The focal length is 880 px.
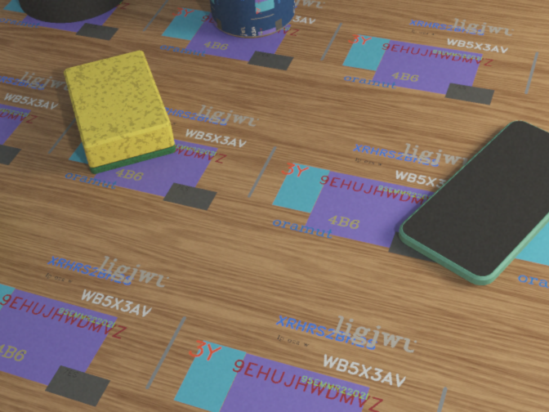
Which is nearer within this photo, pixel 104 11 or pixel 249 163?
pixel 249 163

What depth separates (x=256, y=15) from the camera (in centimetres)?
74.0

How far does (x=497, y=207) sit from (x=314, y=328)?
154 mm

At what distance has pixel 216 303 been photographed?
563 millimetres

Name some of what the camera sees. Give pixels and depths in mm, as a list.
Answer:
- phone (498,201): 597 mm
- sponge (118,112): 657 mm

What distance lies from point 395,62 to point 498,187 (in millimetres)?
167

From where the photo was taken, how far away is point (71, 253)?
0.60 metres

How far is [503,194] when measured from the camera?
60.1 centimetres

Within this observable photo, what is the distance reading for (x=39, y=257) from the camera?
1.970 ft

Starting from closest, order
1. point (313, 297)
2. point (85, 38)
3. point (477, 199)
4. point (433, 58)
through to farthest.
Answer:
1. point (313, 297)
2. point (477, 199)
3. point (433, 58)
4. point (85, 38)

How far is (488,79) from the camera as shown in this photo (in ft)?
2.30

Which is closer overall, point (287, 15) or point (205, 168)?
point (205, 168)

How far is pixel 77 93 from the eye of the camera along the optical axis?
676 millimetres

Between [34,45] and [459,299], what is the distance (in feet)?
1.46

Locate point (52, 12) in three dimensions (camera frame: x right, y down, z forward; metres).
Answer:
(-0.200, -0.174, 0.790)

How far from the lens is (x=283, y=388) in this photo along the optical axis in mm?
516

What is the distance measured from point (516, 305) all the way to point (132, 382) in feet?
0.79

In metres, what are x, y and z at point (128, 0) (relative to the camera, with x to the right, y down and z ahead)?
(-0.136, -0.191, 0.816)
